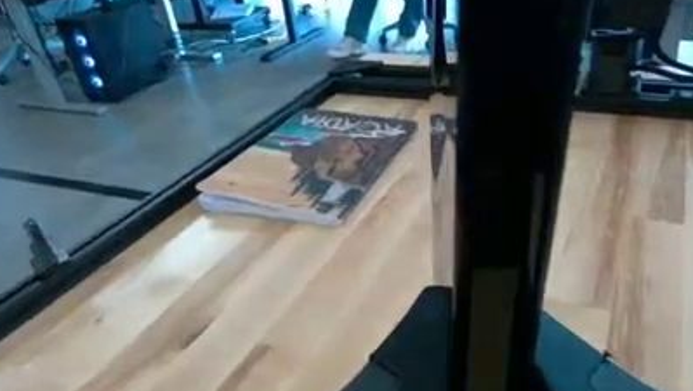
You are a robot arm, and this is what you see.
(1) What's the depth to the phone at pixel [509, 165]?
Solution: It's 2.3 in away.
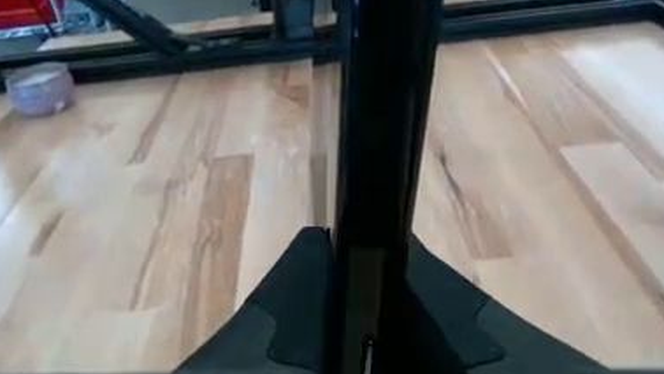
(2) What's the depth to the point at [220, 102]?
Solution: It's 20.8 in away.
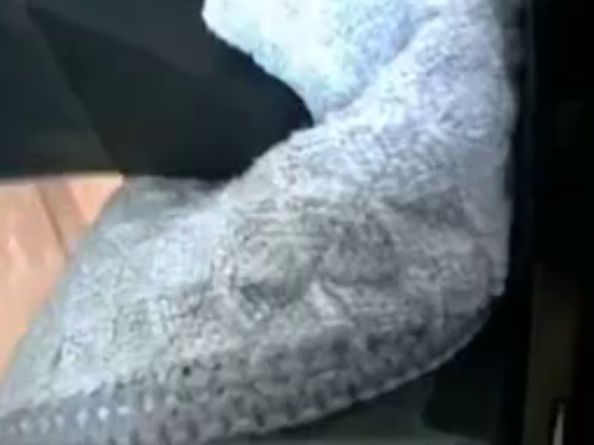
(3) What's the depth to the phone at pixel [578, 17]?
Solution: It's 2.3 in away.
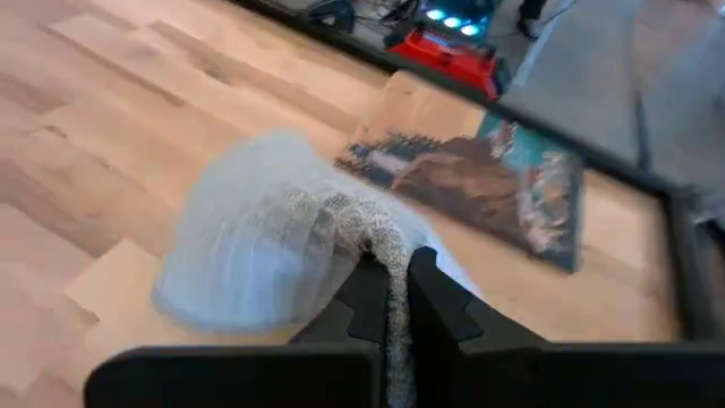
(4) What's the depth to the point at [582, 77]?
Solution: It's 98.8 in away.
